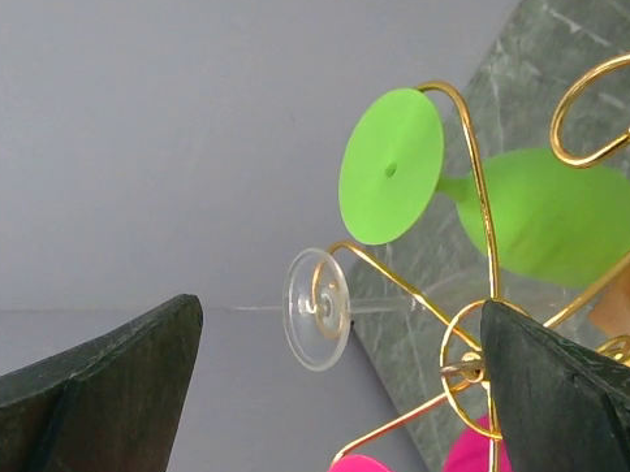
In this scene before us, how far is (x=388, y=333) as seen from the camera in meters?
0.730

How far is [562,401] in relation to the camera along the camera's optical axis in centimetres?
8.9

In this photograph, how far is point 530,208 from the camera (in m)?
0.266

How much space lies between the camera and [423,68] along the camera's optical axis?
615 mm

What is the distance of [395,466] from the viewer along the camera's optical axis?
25.92 inches

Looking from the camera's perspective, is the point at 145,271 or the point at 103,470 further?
the point at 145,271

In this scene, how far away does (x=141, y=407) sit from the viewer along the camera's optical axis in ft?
0.361

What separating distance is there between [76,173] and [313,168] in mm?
272

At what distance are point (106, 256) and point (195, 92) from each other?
23.3 cm

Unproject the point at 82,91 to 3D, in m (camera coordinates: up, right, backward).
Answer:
(0.136, -0.219, -0.492)

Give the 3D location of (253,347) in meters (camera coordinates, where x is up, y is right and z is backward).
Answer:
(-0.158, -0.087, -0.724)

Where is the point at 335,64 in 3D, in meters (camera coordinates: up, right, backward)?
(0.191, 0.023, -0.569)

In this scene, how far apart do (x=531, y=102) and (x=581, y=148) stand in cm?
8.7

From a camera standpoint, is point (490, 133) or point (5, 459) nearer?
point (5, 459)

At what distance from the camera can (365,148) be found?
0.259m

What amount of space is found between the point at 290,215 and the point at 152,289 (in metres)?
0.208

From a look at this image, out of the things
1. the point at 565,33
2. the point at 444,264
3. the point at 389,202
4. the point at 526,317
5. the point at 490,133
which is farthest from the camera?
the point at 444,264

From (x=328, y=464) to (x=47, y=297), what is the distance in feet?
1.306

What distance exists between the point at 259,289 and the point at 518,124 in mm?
428

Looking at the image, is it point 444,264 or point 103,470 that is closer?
point 103,470

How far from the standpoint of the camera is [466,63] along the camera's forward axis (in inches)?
24.80

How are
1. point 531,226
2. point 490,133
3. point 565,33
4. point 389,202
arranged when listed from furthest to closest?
1. point 490,133
2. point 565,33
3. point 531,226
4. point 389,202

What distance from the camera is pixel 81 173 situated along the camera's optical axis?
1.789 feet
